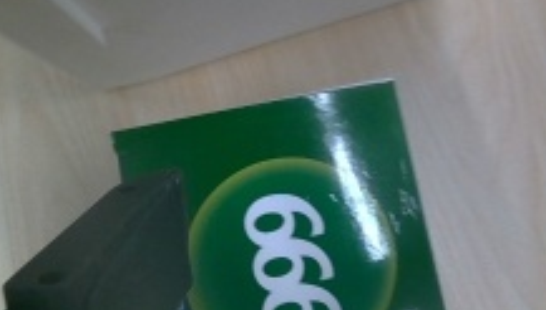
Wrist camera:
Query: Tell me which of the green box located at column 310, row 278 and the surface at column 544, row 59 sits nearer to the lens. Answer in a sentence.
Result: Of the green box located at column 310, row 278 and the surface at column 544, row 59, the camera is closer to the green box located at column 310, row 278.
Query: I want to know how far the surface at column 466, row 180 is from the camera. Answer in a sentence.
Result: The surface at column 466, row 180 lies at roughly 21.8 centimetres from the camera.
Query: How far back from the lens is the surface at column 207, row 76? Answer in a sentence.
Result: The z-distance from the camera to the surface at column 207, row 76 is 22.6 centimetres.
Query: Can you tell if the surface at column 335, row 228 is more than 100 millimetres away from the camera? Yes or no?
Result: Yes
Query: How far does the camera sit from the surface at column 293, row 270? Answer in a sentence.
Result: The range from the camera to the surface at column 293, row 270 is 14.1 centimetres.
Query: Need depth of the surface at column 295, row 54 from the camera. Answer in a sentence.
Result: The surface at column 295, row 54 has a depth from the camera of 22.7 centimetres.
